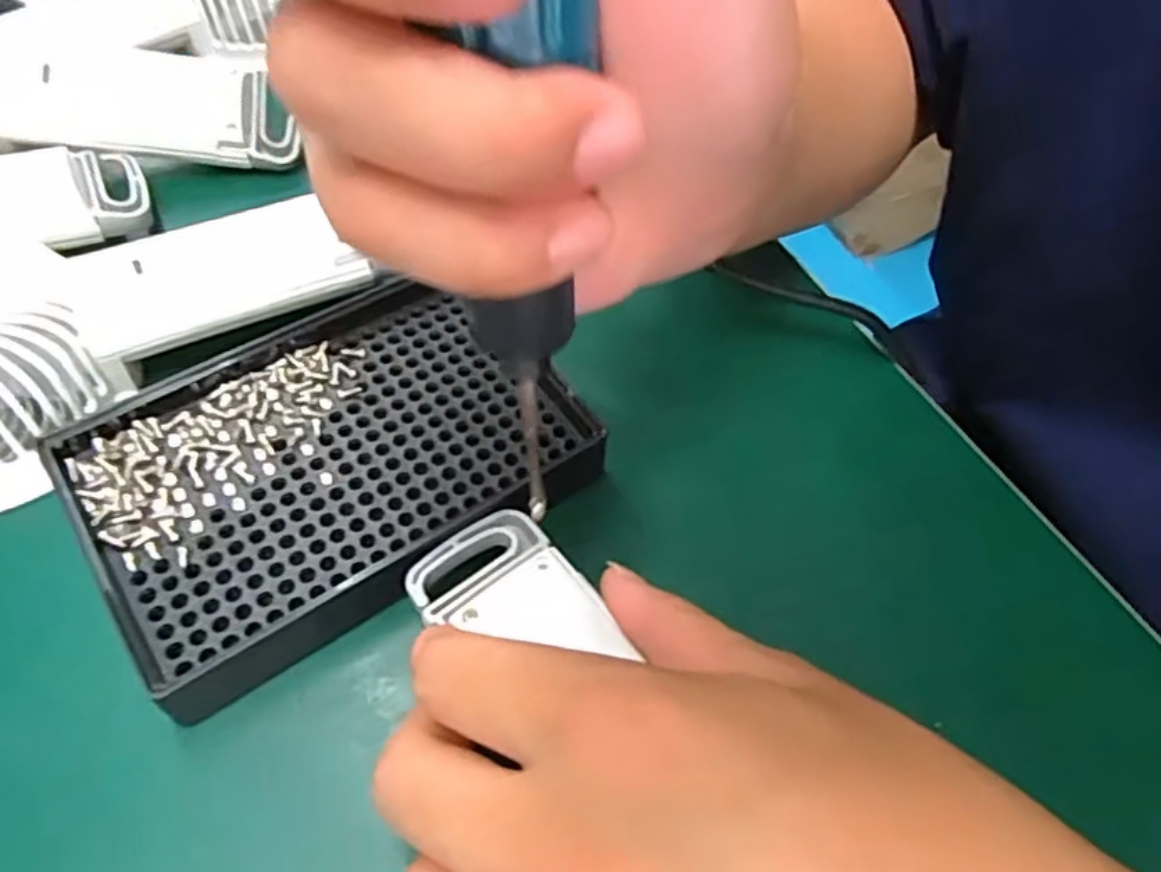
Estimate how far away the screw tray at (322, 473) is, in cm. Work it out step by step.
Edges: (103, 599), (555, 373)
True span ≈ 15.3 cm
Span in pixels = √((555 - 103)² + (599 - 373)²) = 505 px
Focal length ≈ 810 px
Distance = focal length × true span / span in pixels = 810 × 15.3 / 505 = 24.5 cm
